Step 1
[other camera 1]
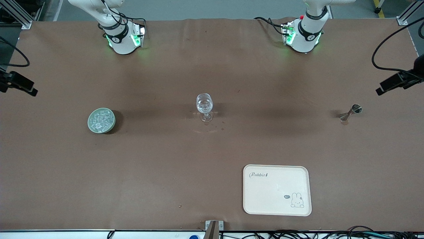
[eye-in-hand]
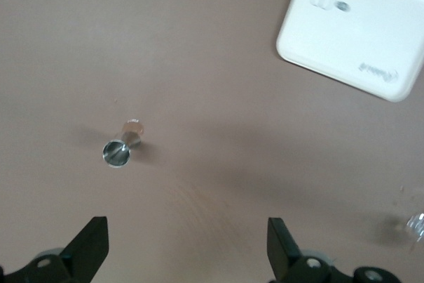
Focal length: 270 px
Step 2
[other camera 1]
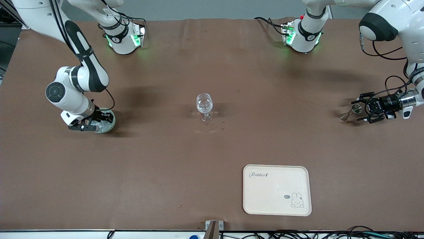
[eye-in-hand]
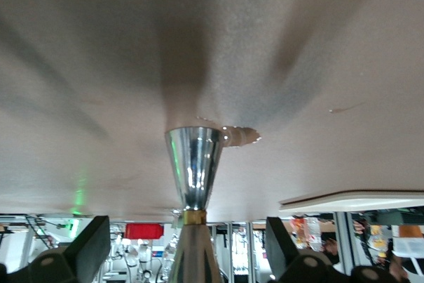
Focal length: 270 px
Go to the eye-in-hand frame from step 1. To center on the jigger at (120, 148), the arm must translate left.
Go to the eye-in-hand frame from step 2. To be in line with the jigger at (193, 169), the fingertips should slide 4 millimetres to the right.
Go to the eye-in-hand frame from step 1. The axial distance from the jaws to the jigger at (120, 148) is 310 millimetres.
